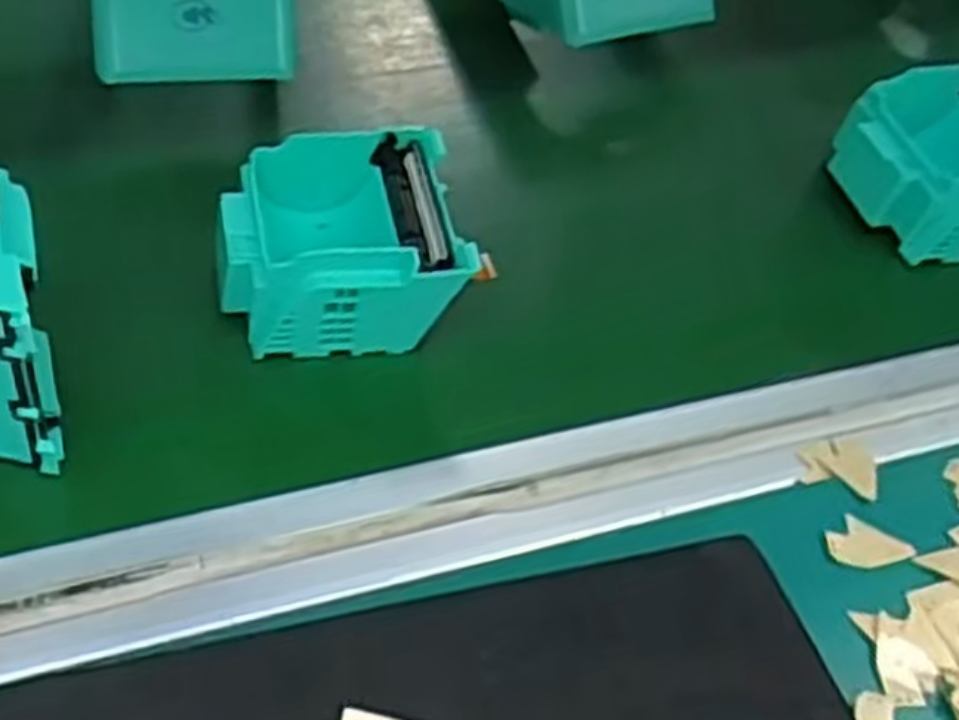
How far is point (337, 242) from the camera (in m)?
0.366
